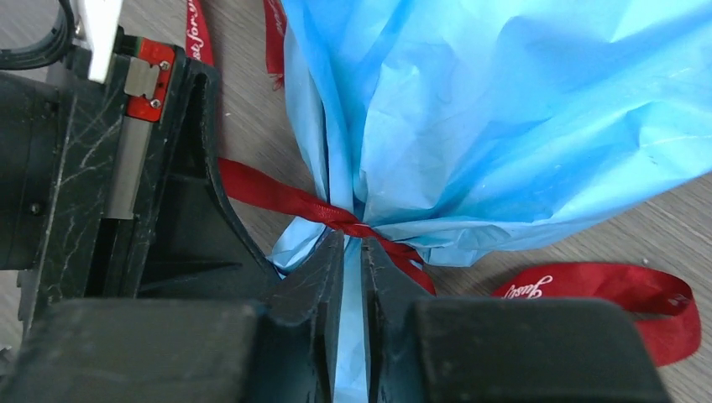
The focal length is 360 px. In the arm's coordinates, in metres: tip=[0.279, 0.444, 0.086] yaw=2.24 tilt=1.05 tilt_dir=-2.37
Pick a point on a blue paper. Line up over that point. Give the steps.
Blue paper: at (512, 117)
Going straight down, the gripper lands at: (359, 246)
Offset right in the image ≈ 0.064 m
Offset up in the image ≈ 0.047 m
Image right, in the arm's axes = (cos(yaw), sin(yaw)) = (cos(2.24), sin(2.24)) = (-0.620, 0.784)
Image up, in the arm's axes = (-sin(yaw), cos(yaw)) = (-0.784, -0.620)
Move = offset right * image right + offset up * image up = 0.064 * (-0.620, 0.784) + 0.047 * (-0.784, -0.620) = (-0.077, 0.021) m
Target = tip + move = (0.279, 0.444) + (-0.077, 0.021) = (0.202, 0.465) m
Distance to move = sqrt((-0.077)^2 + 0.021^2) = 0.080 m
Lined up before the move (within 0.02 m)? 0.080 >= 0.02, so no
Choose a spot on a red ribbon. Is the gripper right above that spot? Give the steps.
Red ribbon: at (646, 290)
Going straight down, the gripper lands at: (359, 246)
Offset right in the image ≈ 0.145 m
Offset up in the image ≈ -0.022 m
Image right, in the arm's axes = (cos(yaw), sin(yaw)) = (cos(2.24), sin(2.24)) = (-0.620, 0.784)
Image up, in the arm's axes = (-sin(yaw), cos(yaw)) = (-0.784, -0.620)
Move = offset right * image right + offset up * image up = 0.145 * (-0.620, 0.784) + (-0.022) * (-0.784, -0.620) = (-0.073, 0.127) m
Target = tip + move = (0.279, 0.444) + (-0.073, 0.127) = (0.206, 0.571) m
Distance to move = sqrt((-0.073)^2 + 0.127^2) = 0.146 m
Lined up (within 0.02 m)? 0.146 >= 0.02, so no
